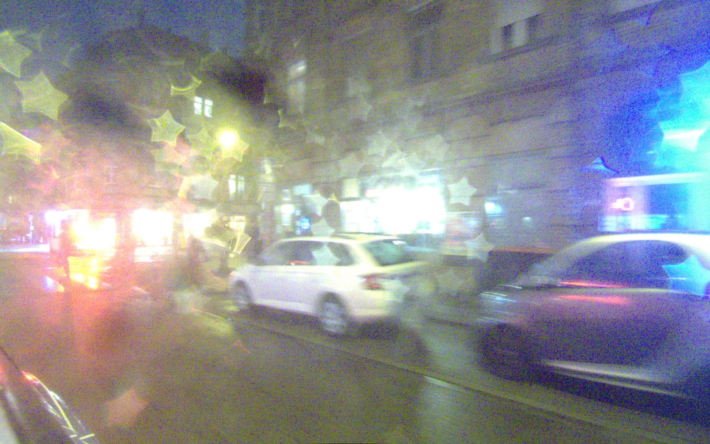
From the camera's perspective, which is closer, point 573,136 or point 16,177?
point 573,136

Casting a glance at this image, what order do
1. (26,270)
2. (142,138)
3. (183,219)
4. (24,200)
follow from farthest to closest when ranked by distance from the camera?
(24,200), (183,219), (142,138), (26,270)

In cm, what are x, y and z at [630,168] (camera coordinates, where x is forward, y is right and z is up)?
(696, 531, 96)

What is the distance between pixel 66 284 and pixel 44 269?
5468mm

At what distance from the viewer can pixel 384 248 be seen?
208 inches

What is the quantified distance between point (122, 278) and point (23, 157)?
6119 centimetres

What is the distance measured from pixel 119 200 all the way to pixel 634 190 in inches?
1318

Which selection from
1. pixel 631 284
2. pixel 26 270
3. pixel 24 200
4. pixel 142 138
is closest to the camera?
pixel 631 284

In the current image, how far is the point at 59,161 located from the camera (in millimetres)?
36810

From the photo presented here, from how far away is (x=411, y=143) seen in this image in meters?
10.0

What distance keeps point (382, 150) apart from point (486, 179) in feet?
10.4

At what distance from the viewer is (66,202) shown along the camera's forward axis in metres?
35.6

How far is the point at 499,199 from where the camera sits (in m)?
8.46

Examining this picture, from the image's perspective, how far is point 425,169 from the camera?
983cm

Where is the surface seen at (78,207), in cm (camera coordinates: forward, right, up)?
(3304, -2424, 112)

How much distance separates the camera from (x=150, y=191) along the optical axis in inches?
1251

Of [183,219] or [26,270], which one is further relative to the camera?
[183,219]

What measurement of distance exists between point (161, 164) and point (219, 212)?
21.8 feet

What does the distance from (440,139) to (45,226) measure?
51.6 metres

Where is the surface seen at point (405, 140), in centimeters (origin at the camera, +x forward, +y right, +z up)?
(1015, 154, 215)

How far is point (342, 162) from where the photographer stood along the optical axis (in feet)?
38.4

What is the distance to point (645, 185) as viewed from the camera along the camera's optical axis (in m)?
6.81

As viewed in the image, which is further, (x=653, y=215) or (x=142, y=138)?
(x=142, y=138)
